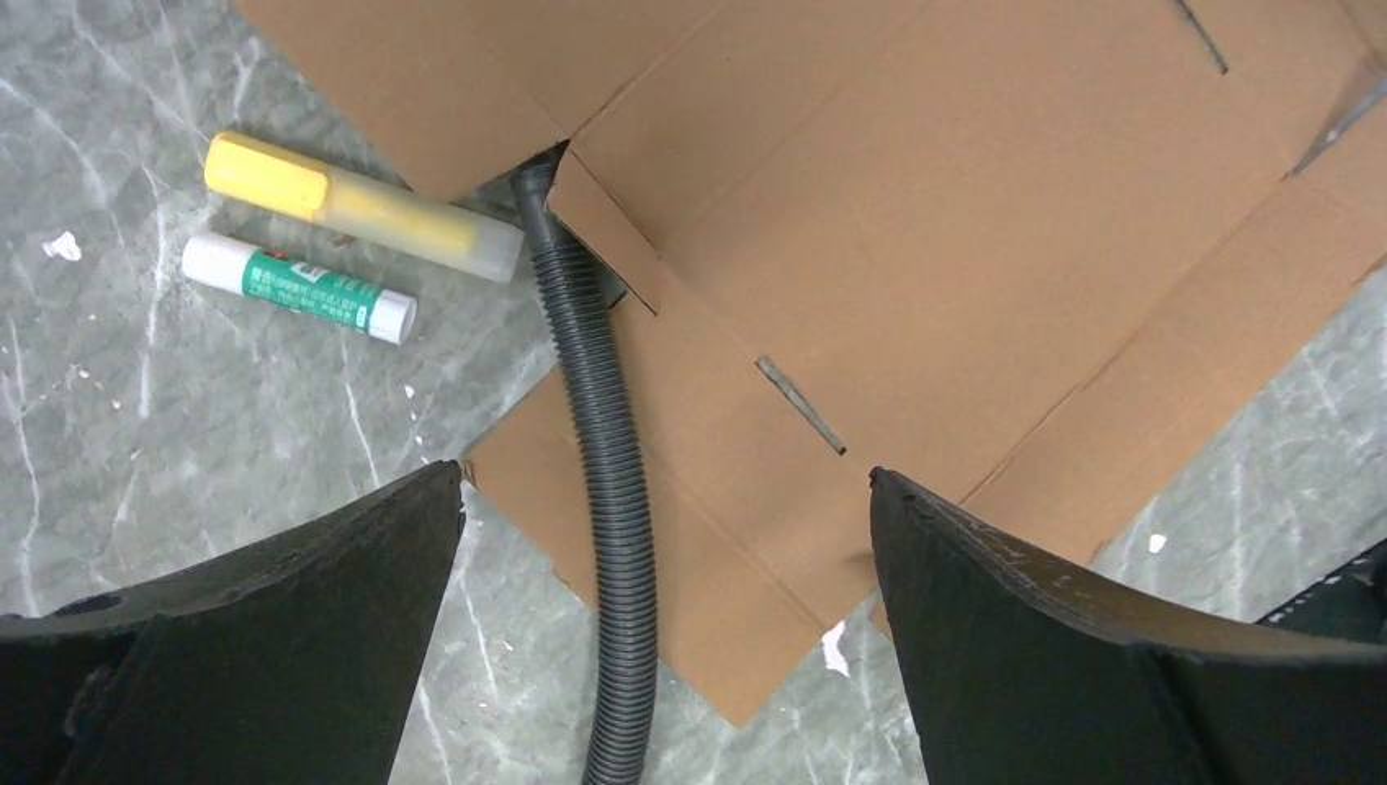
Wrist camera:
Query: How wide do my fingers need to spread to hold the yellow marker? A rough figure will do.
Result: Roughly 22 mm.
Query: what is distance of the glue stick near <228, 265> to the camera
A rough figure will do.
Result: 258 mm.
